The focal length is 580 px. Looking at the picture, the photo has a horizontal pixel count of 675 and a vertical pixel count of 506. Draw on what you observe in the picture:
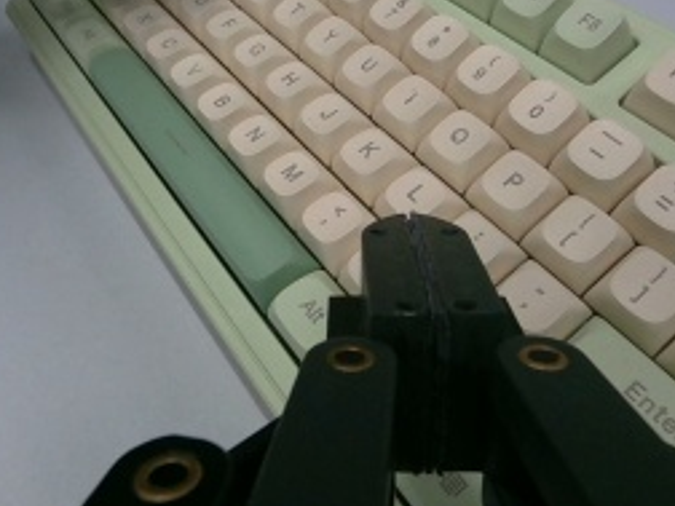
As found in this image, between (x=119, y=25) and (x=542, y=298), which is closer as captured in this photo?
(x=542, y=298)

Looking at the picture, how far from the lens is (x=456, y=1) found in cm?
17.2

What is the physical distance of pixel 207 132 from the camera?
0.569ft

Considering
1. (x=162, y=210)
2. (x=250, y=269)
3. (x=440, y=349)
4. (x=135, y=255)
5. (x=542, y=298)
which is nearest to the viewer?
(x=440, y=349)

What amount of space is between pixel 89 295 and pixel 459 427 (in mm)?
144

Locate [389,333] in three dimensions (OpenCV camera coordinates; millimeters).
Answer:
(7, 10, 73)

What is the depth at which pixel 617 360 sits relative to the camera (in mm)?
113

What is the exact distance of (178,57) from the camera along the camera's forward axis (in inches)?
7.40

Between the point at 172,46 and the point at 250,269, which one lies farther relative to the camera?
the point at 172,46

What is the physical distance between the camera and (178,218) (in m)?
0.16

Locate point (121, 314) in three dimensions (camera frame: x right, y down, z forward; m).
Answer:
(-0.065, 0.018, 0.178)

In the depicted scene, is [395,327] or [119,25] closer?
[395,327]

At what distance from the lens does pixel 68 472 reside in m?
0.16

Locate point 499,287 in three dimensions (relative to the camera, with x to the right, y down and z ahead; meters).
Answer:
(0.035, 0.007, 0.125)

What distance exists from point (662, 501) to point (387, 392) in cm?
2.7

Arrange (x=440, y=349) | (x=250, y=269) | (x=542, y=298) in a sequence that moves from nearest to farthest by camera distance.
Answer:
1. (x=440, y=349)
2. (x=542, y=298)
3. (x=250, y=269)

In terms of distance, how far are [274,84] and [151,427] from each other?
0.10m

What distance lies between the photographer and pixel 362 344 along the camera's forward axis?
71 mm

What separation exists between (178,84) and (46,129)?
0.261ft

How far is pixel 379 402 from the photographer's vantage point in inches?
2.41

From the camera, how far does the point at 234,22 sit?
18.9cm
